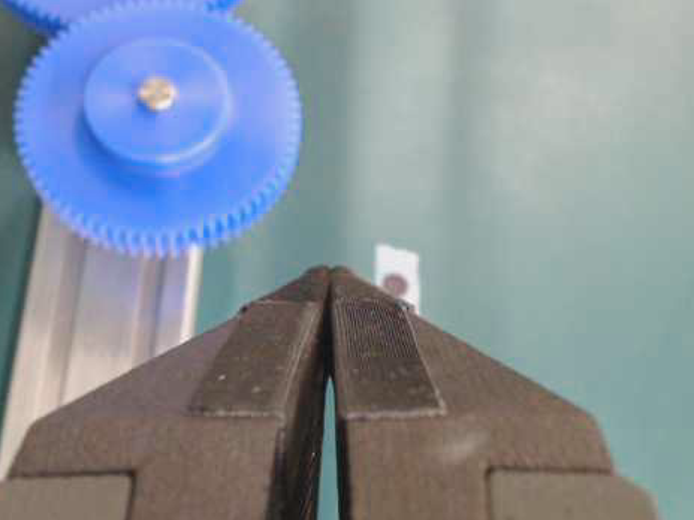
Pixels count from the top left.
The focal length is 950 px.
What's the distance from my viewpoint to the spot at [533, 62]?
a: 82.5 cm
b: 233.7 cm
c: 49.1 cm
d: 138.9 cm
c

How far from the camera would you say the shaft seen at [159, 91] is?
a: 17.2 cm
b: 34.0 cm
b

I'd like the distance from the camera to the spot at [356, 239].
a: 20.5 cm
b: 4.9 cm
c: 42.1 cm
d: 10.0 cm
c

The spot at [419, 62] vs the spot at [45, 229]: is the first one farther from the camera?
a: Yes
b: No
a

what depth is the spot at [657, 369] at
a: 128.4 cm
b: 23.1 cm
c: 72.5 cm
d: 41.0 cm
d

